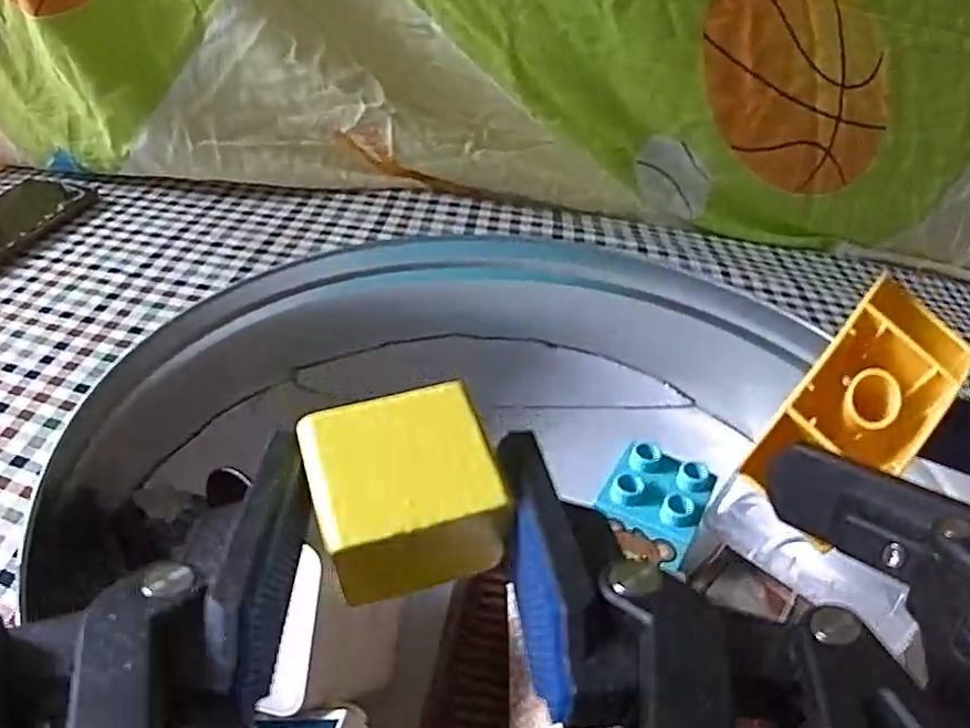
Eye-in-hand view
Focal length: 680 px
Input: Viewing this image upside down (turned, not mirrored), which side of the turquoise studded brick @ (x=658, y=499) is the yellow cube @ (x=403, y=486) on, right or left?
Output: right
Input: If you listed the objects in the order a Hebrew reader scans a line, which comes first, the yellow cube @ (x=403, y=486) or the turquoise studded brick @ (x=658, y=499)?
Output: the turquoise studded brick
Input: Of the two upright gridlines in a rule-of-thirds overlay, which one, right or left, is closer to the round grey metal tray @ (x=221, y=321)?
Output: left
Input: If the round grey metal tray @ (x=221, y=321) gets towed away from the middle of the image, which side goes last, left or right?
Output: right
